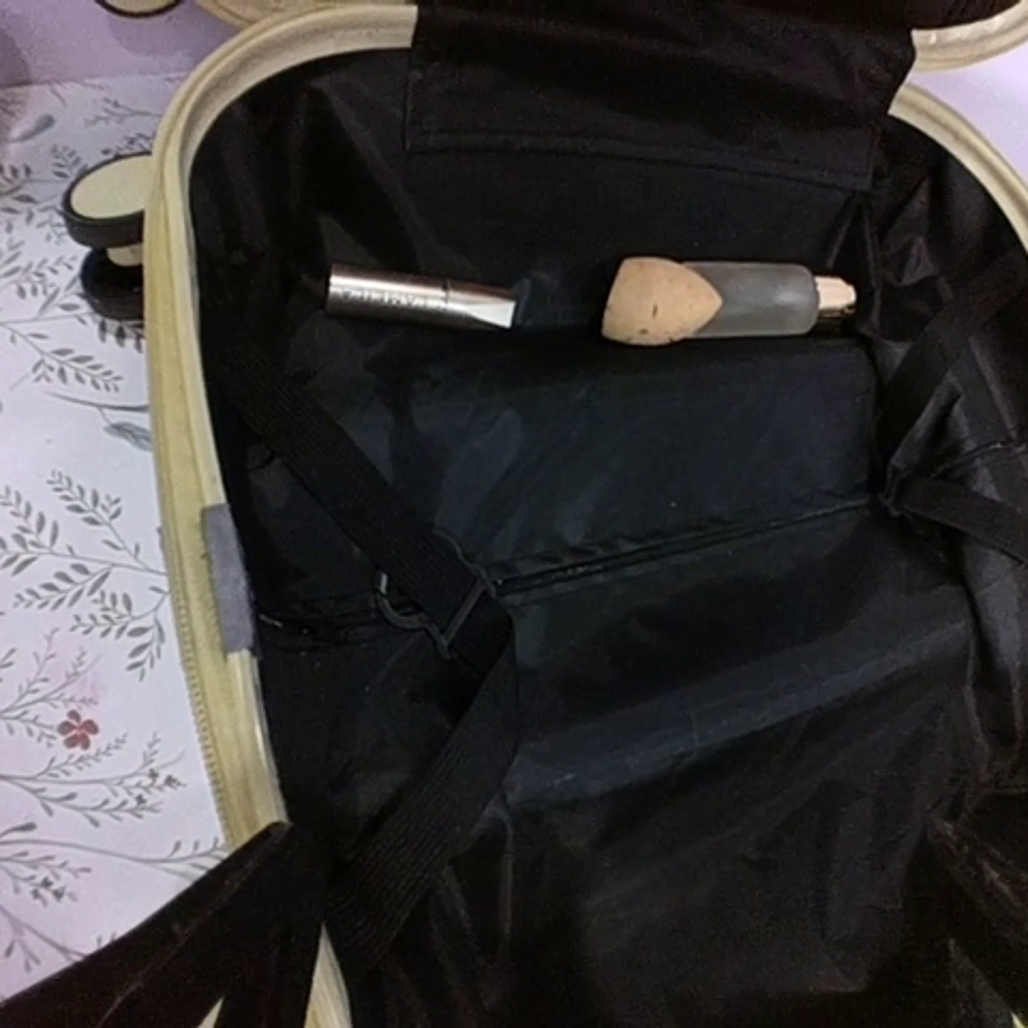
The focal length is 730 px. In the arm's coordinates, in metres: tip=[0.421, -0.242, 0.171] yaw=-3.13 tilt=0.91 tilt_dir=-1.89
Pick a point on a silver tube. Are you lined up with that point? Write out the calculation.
Silver tube: pixel (358, 294)
Where the gripper would land if lowered vertically: (450, 827)
Error right in the picture ~ -0.052 m
Error up in the picture ~ 0.194 m
Picture right, in the arm's axes = (cos(yaw), sin(yaw)) = (cos(-3.13), sin(-3.13)) = (-1.000, -0.012)
Picture up, in the arm's axes = (-sin(yaw), cos(yaw)) = (0.012, -1.000)
Move = error right * picture right + error up * picture up = -0.052 * (-1.000, -0.012) + 0.194 * (0.012, -1.000) = (0.054, -0.193) m
New position = tip + move = (0.421, -0.242) + (0.054, -0.193) = (0.475, -0.435) m
Length of the move = sqrt(0.054**2 + (-0.193)**2) = 0.200 m
Lined up (within 0.02 m)? 0.200 >= 0.02, so no
